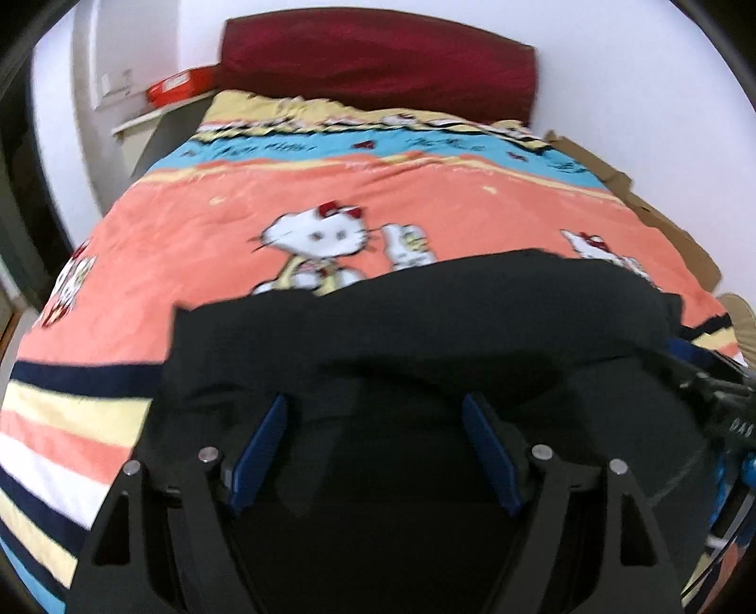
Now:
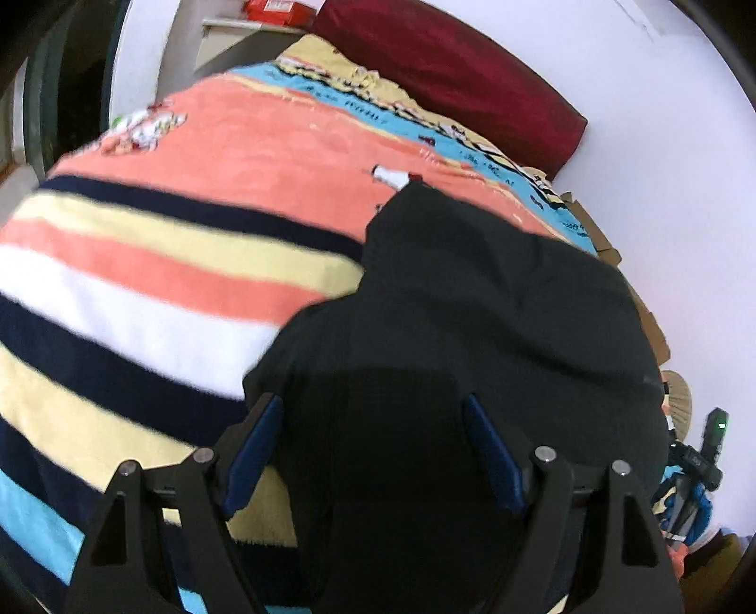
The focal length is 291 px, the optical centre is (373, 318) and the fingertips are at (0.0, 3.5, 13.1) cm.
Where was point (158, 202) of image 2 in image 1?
[68, 379]
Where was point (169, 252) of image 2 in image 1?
[76, 431]
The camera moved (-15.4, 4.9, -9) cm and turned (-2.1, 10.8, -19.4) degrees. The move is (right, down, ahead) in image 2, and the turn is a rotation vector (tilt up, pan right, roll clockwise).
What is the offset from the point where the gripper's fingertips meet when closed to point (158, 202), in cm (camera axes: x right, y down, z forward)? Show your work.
Same point in image 1: (68, 379)
Lens distortion: too large to triangulate
Depth by eye ≈ 19.6 cm
Right of the camera ≈ -19.8 cm
Down from the camera ≈ -10.6 cm
Offset = (right, down, depth) − fingertips = (-19.8, -10.6, 19.6) − (0.0, 3.5, 13.1) = (-19.8, -14.1, 6.5) cm
Is that point where the fingertips would close? no
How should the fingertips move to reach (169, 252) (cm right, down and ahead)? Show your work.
Same point in image 1: (76, 431)
Lens distortion: too large to triangulate
Depth by eye ≈ 17.7 cm
Right of the camera ≈ -15.5 cm
Down from the camera ≈ -5.0 cm
Offset = (right, down, depth) − fingertips = (-15.5, -5.0, 17.7) − (0.0, 3.5, 13.1) = (-15.5, -8.5, 4.6) cm
Is that point where the fingertips would close? no
